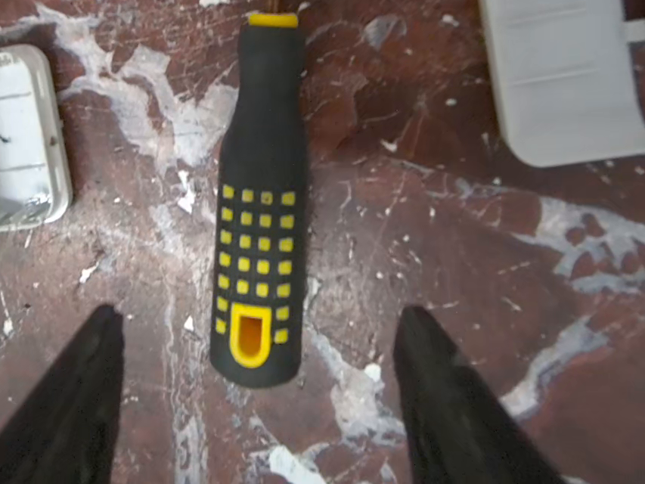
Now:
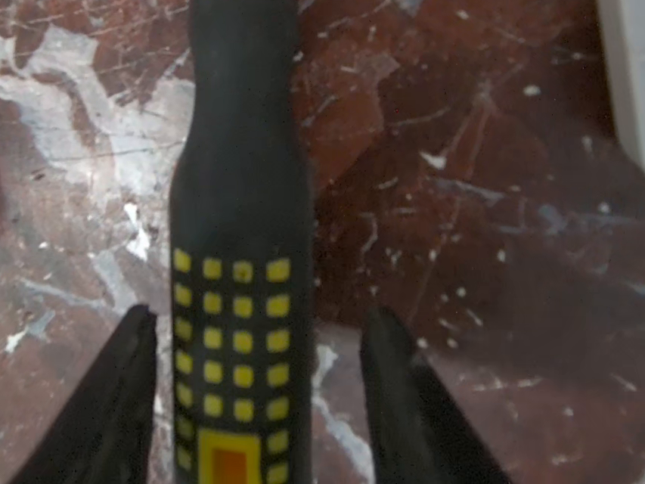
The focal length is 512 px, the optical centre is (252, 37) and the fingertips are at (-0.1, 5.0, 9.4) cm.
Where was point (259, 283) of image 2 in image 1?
[276, 206]
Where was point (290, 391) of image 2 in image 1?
[292, 280]
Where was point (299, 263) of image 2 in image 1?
[301, 198]
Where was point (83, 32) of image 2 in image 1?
[161, 50]
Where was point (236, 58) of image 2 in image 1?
[266, 68]
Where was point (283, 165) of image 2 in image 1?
[295, 136]
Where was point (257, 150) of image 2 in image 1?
[279, 125]
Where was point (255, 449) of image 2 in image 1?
[268, 317]
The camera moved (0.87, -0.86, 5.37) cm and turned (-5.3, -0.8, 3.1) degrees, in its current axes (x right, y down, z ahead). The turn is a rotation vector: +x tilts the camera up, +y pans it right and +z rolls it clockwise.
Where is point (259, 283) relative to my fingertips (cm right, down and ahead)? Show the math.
In image 1: (276, 206)
Lens distortion: small
Corrected for the turn = (276, 206) rotated by (5.3, 0.8, -3.1) degrees = (290, 153)
Parallax in y = 153 - 283 = -130 px
Pixels from centre = 153 - 37 = 116 px
Depth = (focal length · move down - pixels from centre · move ahead) / parallax = (512 · (-0.86) - 116 · 5.37) / (-130) = (-440.32 - 622.92) / (-130) = -1063.24 / (-130) = 8.2 cm
Right of the camera ≈ 0.1 cm
Down from the camera ≈ 3.7 cm
Offset = (right, down, depth) - fingertips = (0.1, 3.7, 8.2) - (-0.1, 5.0, 9.4) = (0.2, -1.3, -1.2) cm
Between the fingers? no
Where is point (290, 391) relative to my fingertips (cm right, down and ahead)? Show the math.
In image 1: (292, 280)
Lens distortion: small
Corrected for the turn = (292, 280) rotated by (5.3, 0.8, -3.1) degrees = (309, 222)
Parallax in y = 222 - 391 = -169 px
Pixels from centre = 222 - 37 = 185 px
Depth = (focal length · move down - pixels from centre · move ahead) / parallax = (512 · (-0.86) - 185 · 5.37) / (-169) = (-440.32 - 993.45) / (-169) = -1433.77 / (-169) = 8.5 cm
Right of the camera ≈ 0.6 cm
Down from the camera ≈ 5.5 cm
Offset = (right, down, depth) - fingertips = (0.6, 5.5, 8.5) - (-0.1, 5.0, 9.4) = (0.7, 0.5, -0.9) cm
Between the fingers? yes
